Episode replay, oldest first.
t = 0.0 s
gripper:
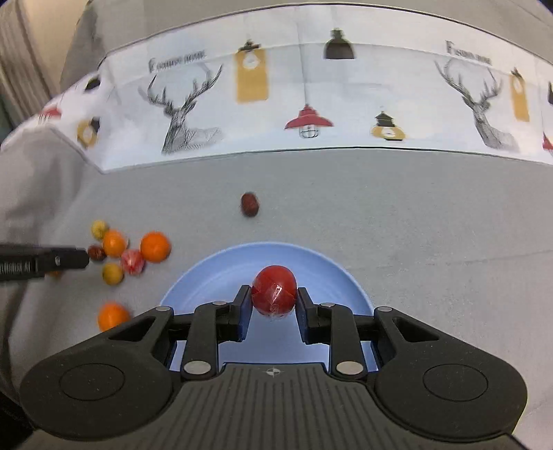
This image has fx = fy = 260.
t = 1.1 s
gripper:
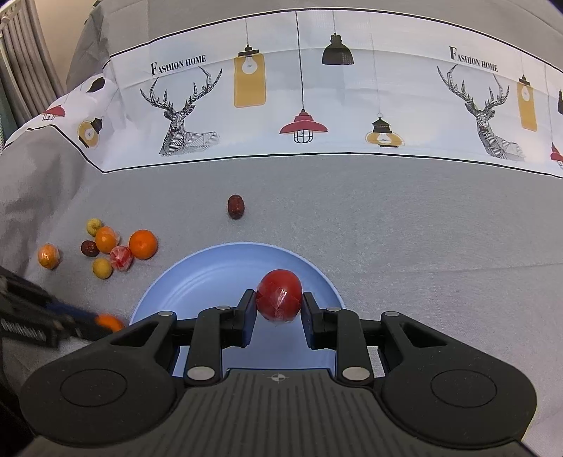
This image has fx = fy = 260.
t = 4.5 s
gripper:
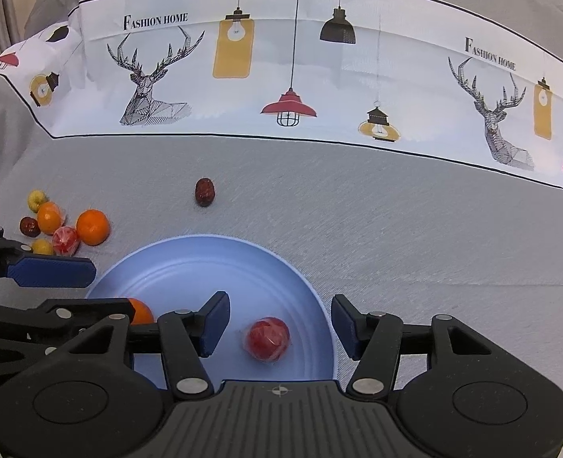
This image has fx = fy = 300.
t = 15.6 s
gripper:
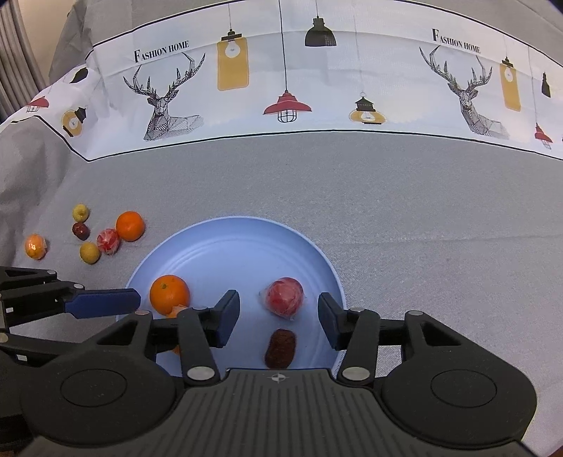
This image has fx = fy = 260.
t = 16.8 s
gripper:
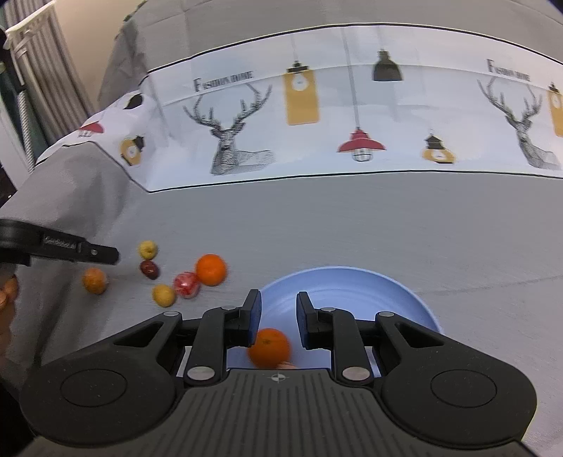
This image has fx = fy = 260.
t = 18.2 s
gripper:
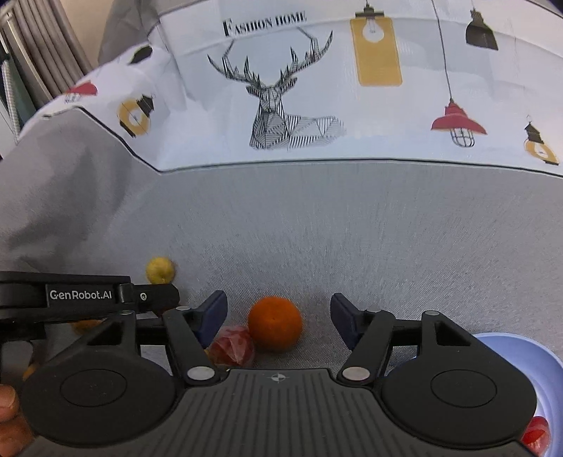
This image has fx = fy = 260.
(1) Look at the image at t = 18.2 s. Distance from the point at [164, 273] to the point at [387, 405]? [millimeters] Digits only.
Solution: 216
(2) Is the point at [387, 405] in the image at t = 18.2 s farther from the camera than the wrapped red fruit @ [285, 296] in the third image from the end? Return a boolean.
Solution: False
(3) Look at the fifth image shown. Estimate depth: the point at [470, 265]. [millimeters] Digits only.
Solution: 238
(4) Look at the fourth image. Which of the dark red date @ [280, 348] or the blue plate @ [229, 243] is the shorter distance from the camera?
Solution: dark red date
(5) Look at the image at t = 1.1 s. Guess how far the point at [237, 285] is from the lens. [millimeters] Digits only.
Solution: 258
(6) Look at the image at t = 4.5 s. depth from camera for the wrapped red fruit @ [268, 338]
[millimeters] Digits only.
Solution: 195
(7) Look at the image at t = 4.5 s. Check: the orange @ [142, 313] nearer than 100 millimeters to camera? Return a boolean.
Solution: False
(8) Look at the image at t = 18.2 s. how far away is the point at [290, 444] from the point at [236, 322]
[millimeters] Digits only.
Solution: 165
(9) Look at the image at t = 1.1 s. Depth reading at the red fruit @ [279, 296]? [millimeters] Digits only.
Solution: 138
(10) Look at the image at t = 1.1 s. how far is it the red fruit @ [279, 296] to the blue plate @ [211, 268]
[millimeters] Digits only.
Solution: 146
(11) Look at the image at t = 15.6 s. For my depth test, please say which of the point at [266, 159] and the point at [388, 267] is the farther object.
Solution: point at [266, 159]
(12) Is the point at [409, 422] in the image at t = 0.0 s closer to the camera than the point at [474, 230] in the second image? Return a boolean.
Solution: True
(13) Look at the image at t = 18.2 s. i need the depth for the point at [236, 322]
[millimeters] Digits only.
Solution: 194
